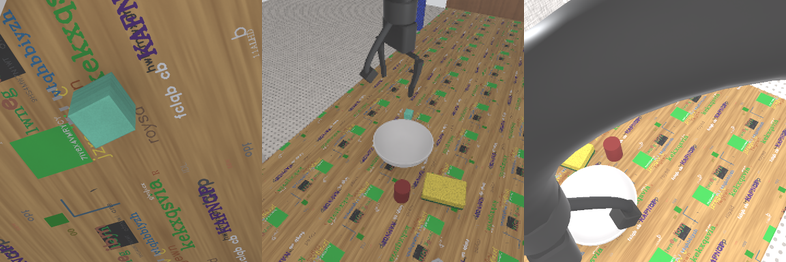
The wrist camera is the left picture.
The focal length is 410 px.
**Question:** depth of the block @ x=102, y=111
Give it in meters. Tell me briefly.
**Answer:** Roughly 0.197 m from the viewpoint.

**Question:** What's the distance to pixel x=174, y=242 from the camera position (meters)? Tell me briefly.
**Answer:** The depth is 0.297 m.

**Question:** Let me know the depth of pixel x=31, y=155. Give it in meters. Tell me briefly.
**Answer:** I'd say 0.247 m.

**Question:** Pixel x=197, y=137 is how far from the camera (meters)? Tell me briefly.
**Answer:** That's 0.237 m.

**Question:** Work out how far the block @ x=102, y=111 is from pixel x=31, y=137. Give it in meters. Tell me briefly.
**Answer:** It's about 0.062 m.

